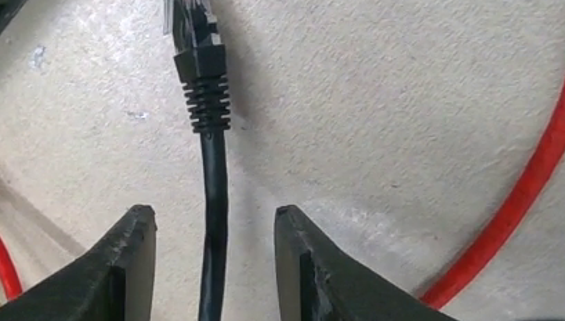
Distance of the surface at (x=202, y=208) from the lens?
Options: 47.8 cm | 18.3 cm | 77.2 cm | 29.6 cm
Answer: 18.3 cm
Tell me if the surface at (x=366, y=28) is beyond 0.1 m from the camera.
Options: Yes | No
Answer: Yes
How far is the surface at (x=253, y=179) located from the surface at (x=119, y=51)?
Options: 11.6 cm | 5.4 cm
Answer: 5.4 cm
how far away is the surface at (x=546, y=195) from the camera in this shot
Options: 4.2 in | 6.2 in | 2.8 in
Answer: 6.2 in
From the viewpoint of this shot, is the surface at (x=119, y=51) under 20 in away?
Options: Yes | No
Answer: Yes
